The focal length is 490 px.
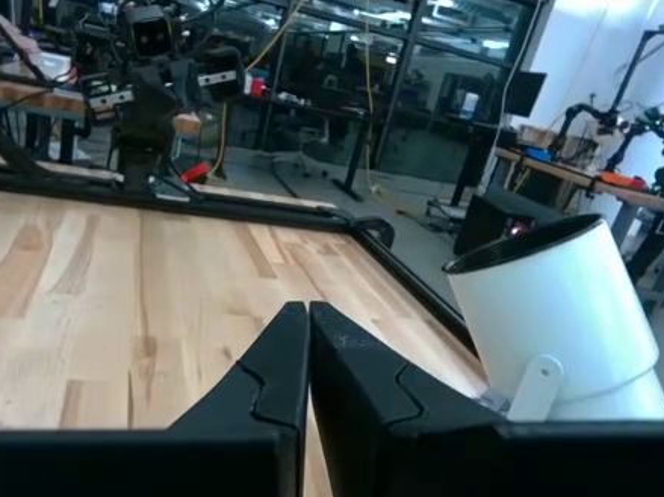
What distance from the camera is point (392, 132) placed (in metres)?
5.280

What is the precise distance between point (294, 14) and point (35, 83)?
3.429 m

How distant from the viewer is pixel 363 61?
16.061ft

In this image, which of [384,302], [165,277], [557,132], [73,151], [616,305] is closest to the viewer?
[616,305]

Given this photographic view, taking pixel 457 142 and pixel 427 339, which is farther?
pixel 457 142

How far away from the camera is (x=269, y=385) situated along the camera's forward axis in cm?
6.8

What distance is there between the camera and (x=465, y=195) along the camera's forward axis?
16.893 feet

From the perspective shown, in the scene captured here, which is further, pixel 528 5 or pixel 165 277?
pixel 528 5

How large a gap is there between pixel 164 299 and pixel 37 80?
1.474m

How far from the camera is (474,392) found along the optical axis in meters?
0.484

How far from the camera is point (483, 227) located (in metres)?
3.764

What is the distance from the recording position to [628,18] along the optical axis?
4749 millimetres

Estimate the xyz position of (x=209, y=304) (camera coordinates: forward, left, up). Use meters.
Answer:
(0.498, 0.127, -0.058)

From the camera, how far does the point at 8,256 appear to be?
476 millimetres

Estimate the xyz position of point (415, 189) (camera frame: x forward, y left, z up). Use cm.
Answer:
(538.7, -86.5, 62.8)

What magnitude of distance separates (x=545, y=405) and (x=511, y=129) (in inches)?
172.61

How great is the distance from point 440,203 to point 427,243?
1108 mm

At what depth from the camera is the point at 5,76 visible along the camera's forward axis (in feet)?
4.924

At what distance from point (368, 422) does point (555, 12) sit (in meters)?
5.767

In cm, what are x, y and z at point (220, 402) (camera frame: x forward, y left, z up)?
(6.3, 1.5, -2.0)

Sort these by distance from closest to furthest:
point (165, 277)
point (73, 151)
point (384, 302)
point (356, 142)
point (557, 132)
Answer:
point (165, 277) → point (384, 302) → point (73, 151) → point (557, 132) → point (356, 142)

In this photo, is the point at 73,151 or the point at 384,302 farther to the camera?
the point at 73,151

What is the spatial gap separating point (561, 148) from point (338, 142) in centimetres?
205.4
